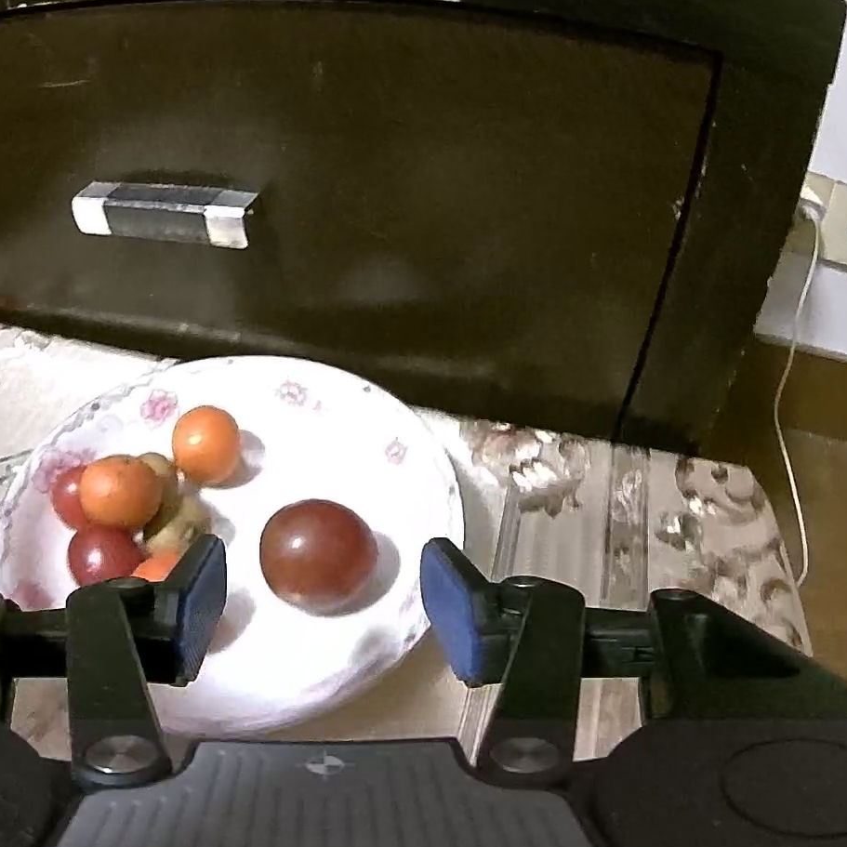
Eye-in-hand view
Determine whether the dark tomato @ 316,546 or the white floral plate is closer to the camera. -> The dark tomato
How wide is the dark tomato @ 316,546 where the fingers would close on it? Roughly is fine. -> Approximately 39 mm
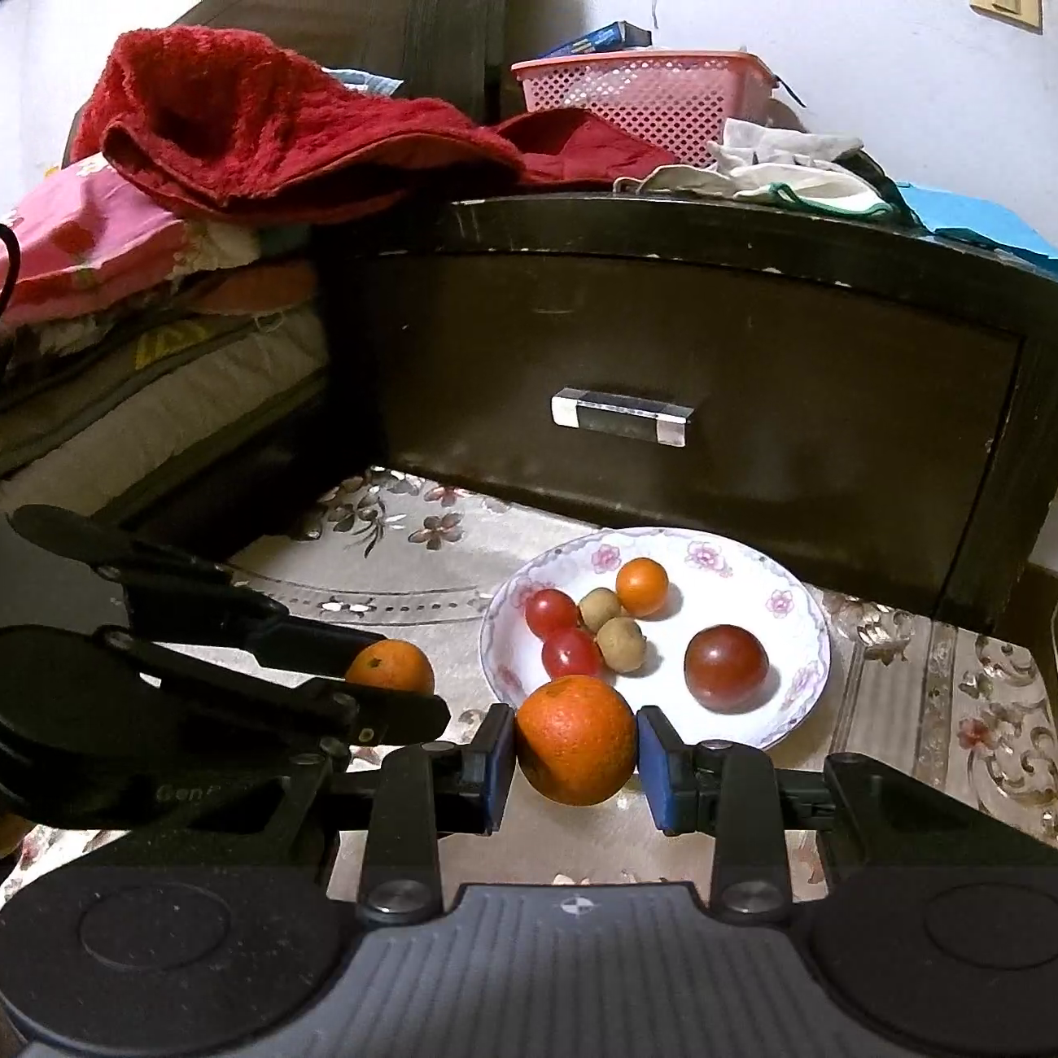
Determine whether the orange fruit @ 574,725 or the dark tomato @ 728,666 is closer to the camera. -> The orange fruit
